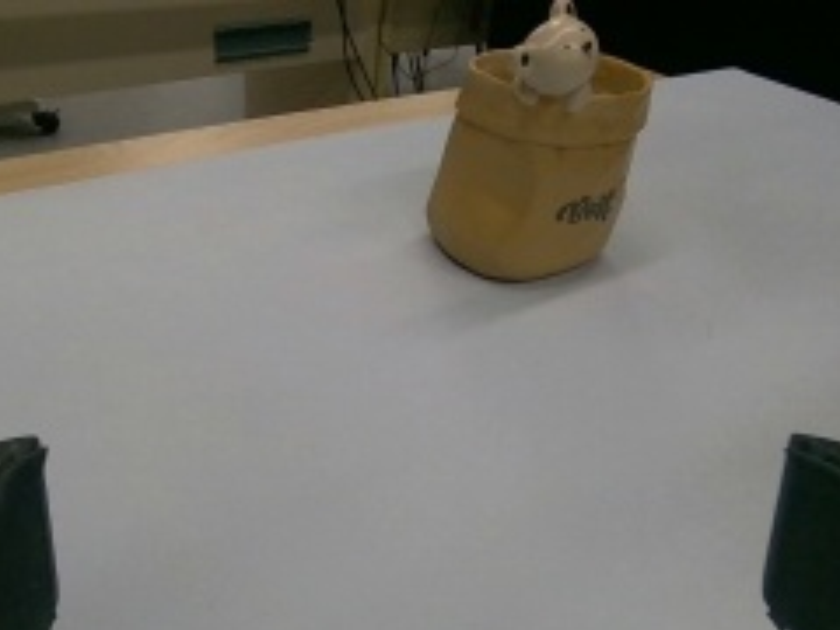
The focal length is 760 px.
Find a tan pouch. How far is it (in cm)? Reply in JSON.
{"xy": [533, 173], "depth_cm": 29.8}
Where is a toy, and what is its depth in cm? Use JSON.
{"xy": [558, 50], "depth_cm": 26.4}
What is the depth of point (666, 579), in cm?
20.8
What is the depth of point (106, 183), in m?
0.39
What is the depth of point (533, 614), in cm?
19.7
